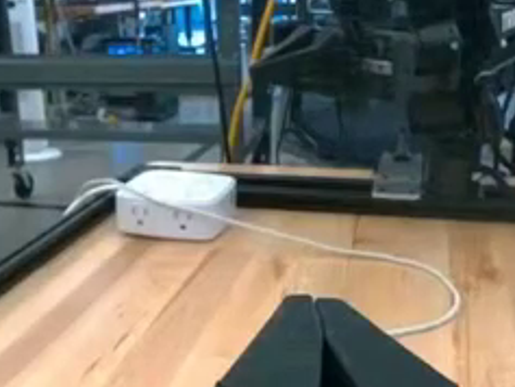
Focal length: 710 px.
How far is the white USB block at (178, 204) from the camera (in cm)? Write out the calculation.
Actual span ≈ 11.4 cm
Edge pixels: (115, 201), (233, 208)
Apparent span = √((233 - 115)² + (208 - 201)²) = 118 px
Depth = focal length · actual span / apparent span = 710 · 11.4 / 118 = 68.6 cm
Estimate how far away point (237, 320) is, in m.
0.51
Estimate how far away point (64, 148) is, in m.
3.64
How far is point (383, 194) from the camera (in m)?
0.73
